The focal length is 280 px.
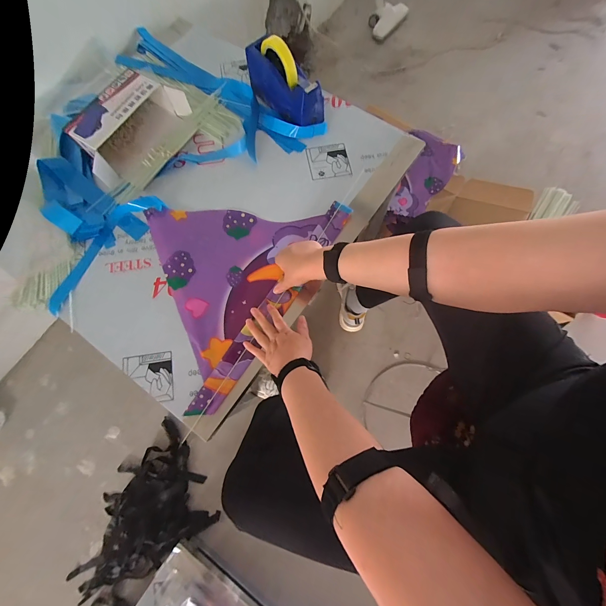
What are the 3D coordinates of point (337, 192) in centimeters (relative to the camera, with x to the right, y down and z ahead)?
(7.8, -24.8, 62.9)

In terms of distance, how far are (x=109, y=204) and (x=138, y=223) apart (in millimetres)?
84

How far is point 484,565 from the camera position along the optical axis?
0.187m

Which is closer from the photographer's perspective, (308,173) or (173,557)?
(308,173)

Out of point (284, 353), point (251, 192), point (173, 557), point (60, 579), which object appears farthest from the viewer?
point (60, 579)

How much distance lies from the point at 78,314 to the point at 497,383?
79.3cm

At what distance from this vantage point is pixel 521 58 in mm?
1215

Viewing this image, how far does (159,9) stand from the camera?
0.830 metres

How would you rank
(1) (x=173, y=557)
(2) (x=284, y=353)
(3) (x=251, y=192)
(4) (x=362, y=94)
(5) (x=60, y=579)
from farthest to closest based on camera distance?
(4) (x=362, y=94), (5) (x=60, y=579), (1) (x=173, y=557), (3) (x=251, y=192), (2) (x=284, y=353)

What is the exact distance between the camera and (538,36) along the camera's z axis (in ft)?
4.106

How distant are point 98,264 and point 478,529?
765 millimetres

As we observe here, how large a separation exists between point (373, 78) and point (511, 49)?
23.17 inches

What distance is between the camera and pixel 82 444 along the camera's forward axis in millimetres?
897

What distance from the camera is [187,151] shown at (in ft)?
2.156

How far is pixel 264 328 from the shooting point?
52.6 cm

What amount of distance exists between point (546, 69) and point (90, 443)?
2.282 m

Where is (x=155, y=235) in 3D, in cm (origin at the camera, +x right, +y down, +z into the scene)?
(-31.5, -14.5, 59.8)

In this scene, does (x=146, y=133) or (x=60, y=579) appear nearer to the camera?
(x=146, y=133)

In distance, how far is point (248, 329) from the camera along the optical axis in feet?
1.765

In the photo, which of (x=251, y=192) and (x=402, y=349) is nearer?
(x=251, y=192)

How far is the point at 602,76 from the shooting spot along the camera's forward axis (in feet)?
3.886

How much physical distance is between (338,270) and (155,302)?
383 millimetres

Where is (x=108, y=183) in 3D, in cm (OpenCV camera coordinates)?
(-42.8, -26.4, 61.5)
